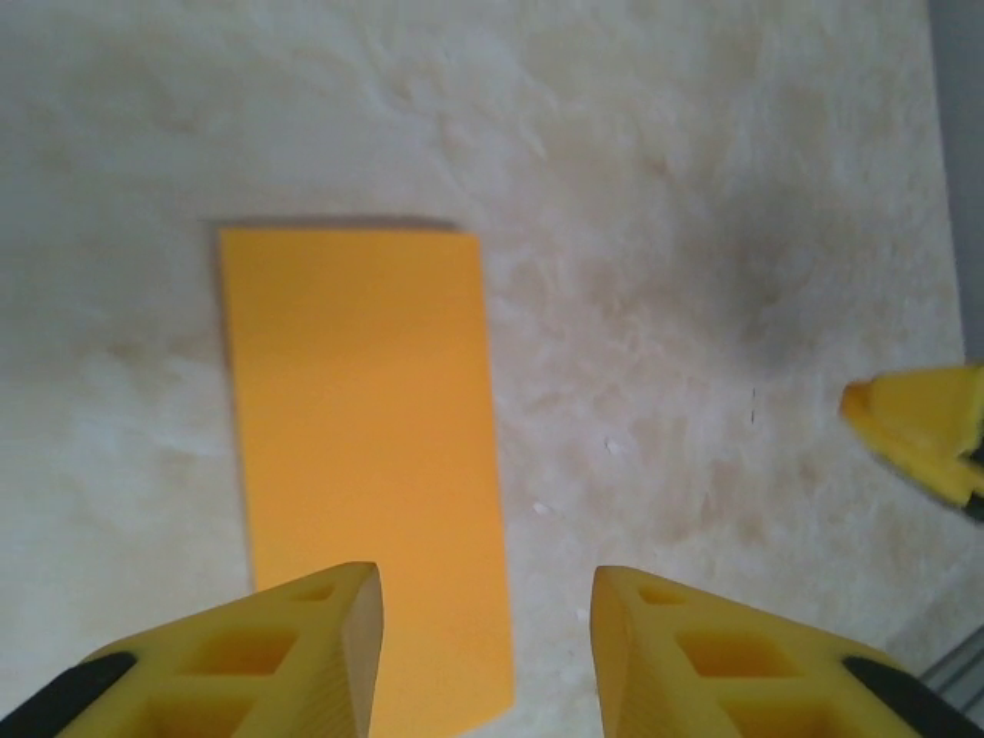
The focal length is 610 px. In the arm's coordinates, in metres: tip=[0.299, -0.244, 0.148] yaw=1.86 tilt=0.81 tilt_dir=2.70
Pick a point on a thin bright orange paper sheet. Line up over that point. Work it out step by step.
Thin bright orange paper sheet: at (366, 422)
Going straight down, the gripper lands at: (258, 510)
Offset right in the image ~ 0.038 m
Offset up in the image ~ 0.030 m
Image right, in the arm's axes = (cos(yaw), sin(yaw)) = (cos(1.86), sin(1.86)) = (-0.285, 0.958)
Image up, in the arm's axes = (-sin(yaw), cos(yaw)) = (-0.958, -0.285)
Move = offset right * image right + offset up * image up = 0.038 * (-0.285, 0.958) + 0.030 * (-0.958, -0.285) = (-0.040, 0.028) m
New position = tip + move = (0.299, -0.244) + (-0.040, 0.028) = (0.259, -0.216) m
Distance to move = sqrt((-0.040)**2 + 0.028**2) = 0.049 m
Lined up before moving (within 0.02 m)? 0.049 >= 0.02, so no
